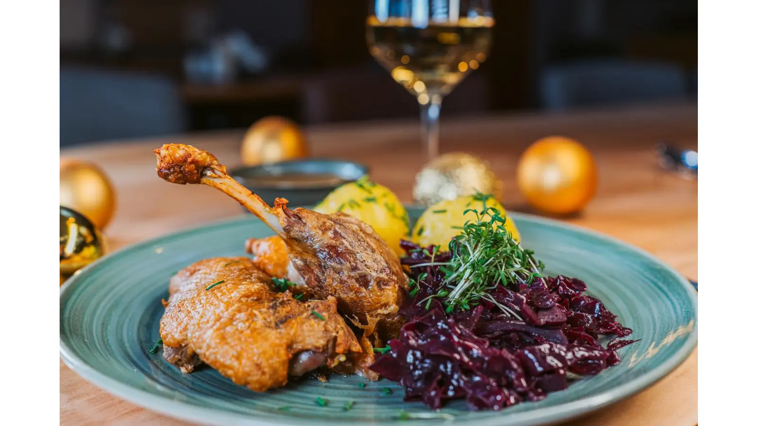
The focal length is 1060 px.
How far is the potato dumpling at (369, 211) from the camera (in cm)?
61.5
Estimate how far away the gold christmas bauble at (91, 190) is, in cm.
68.1
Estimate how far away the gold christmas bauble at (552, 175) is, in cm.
72.7
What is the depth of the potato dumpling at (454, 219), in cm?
59.8
